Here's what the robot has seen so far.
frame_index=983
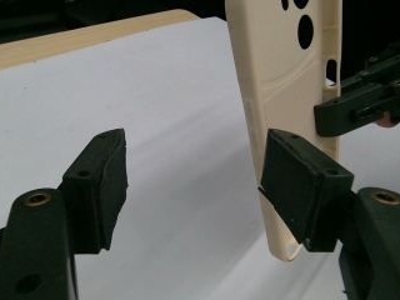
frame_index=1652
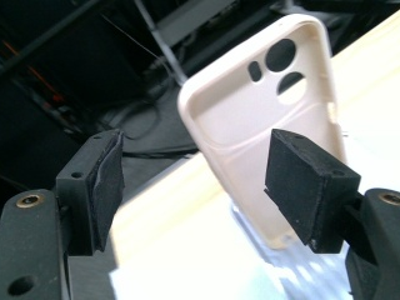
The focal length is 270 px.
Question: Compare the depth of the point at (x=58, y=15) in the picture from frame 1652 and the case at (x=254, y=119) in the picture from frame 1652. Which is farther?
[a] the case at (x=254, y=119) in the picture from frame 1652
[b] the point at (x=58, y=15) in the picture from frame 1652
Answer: [b] the point at (x=58, y=15) in the picture from frame 1652

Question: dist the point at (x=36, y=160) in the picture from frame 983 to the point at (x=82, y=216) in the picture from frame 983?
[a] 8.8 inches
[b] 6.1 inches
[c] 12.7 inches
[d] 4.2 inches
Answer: [a] 8.8 inches

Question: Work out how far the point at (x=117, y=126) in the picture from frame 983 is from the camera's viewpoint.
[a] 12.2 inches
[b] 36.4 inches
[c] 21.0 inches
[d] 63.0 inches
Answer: [a] 12.2 inches

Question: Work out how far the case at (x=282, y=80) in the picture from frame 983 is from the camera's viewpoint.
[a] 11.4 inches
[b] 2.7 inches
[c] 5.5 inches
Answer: [c] 5.5 inches

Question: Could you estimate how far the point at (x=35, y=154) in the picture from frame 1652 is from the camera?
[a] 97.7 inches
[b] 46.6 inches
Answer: [b] 46.6 inches

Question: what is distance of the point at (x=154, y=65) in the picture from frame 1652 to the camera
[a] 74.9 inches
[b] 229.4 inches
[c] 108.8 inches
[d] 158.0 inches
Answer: [a] 74.9 inches

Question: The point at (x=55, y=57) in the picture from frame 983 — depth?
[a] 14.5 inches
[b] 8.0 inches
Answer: [a] 14.5 inches

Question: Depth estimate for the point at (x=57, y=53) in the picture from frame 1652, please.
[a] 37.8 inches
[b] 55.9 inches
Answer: [b] 55.9 inches

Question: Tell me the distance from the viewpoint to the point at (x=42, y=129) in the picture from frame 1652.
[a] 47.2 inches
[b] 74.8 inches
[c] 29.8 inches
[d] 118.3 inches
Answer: [a] 47.2 inches

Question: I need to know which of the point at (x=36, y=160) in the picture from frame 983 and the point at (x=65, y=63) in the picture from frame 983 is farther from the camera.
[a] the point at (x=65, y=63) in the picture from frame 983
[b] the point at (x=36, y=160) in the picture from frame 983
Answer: [a] the point at (x=65, y=63) in the picture from frame 983

